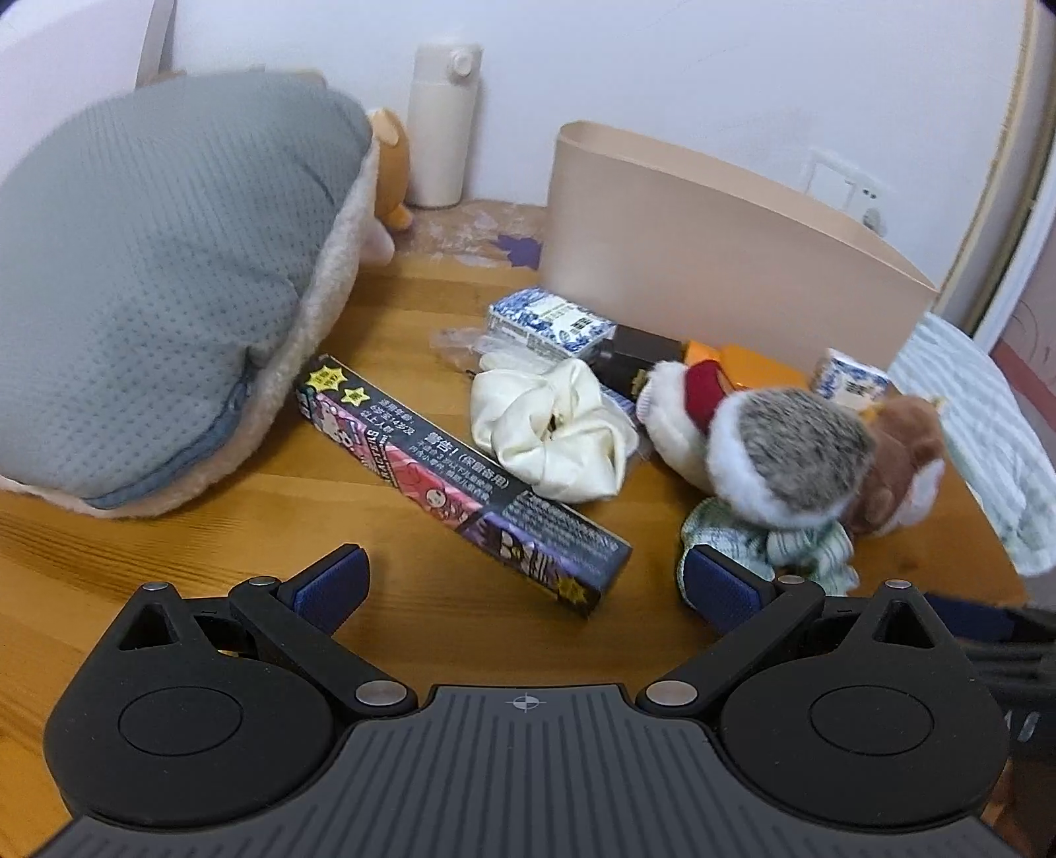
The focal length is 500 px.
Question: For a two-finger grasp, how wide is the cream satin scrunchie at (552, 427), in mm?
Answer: I'd estimate 63 mm.

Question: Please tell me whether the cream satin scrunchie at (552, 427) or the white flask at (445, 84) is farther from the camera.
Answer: The white flask is deeper.

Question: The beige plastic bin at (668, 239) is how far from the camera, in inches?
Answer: I'd estimate 10.3 in.

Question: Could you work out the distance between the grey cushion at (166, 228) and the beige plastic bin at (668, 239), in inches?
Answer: Just about 9.9 in.

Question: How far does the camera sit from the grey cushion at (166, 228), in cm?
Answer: Roughly 13.8 cm from the viewpoint.

